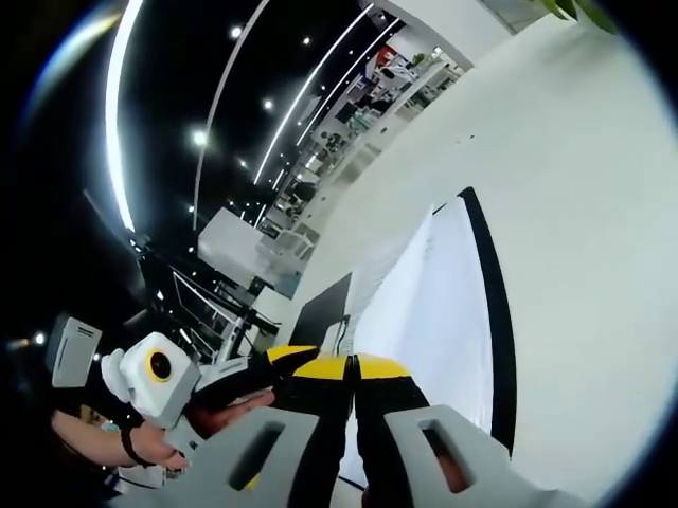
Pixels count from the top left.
The scene depth at the spot at (296,330) is 20.3 inches.
The offset in depth of the spot at (183,180) relative to the spot at (336,238) is 84.1 inches.
The real-world distance between the spot at (296,330) and the spot at (447,194) is approximately 17.4 inches.
Along the camera's viewing axis, the spot at (186,176) is 111.5 inches out.
